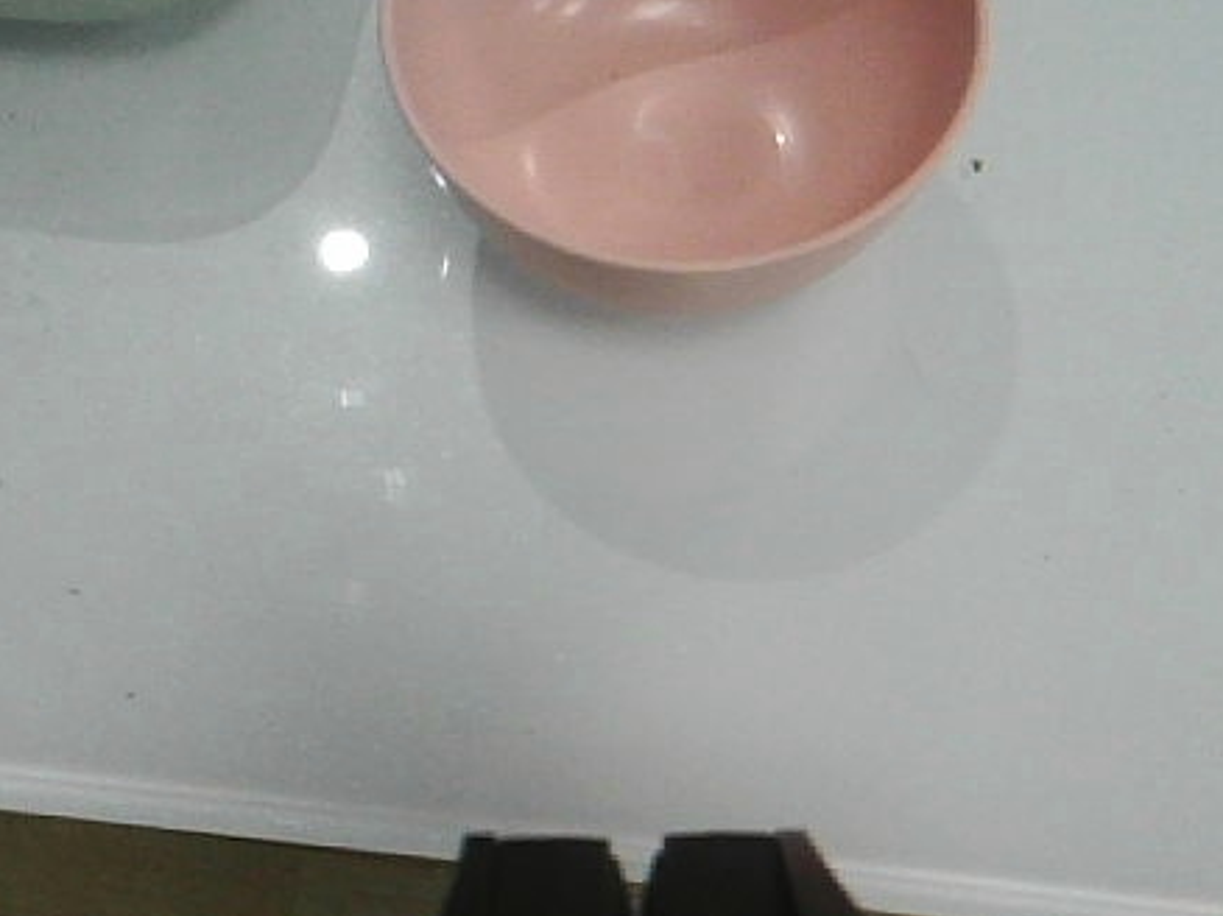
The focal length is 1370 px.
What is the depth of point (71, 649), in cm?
31.6
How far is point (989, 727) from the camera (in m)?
0.311
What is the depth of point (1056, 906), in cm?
29.7
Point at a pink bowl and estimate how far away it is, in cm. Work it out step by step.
Location: (679, 118)
Endpoints: (409, 118), (961, 118)
Span in pixels = 961 − 409 = 552 px
Actual span ≈ 12.6 cm
Distance = focal length × actual span ÷ span in pixels = 1370 × 12.6 ÷ 552 = 31.3 cm
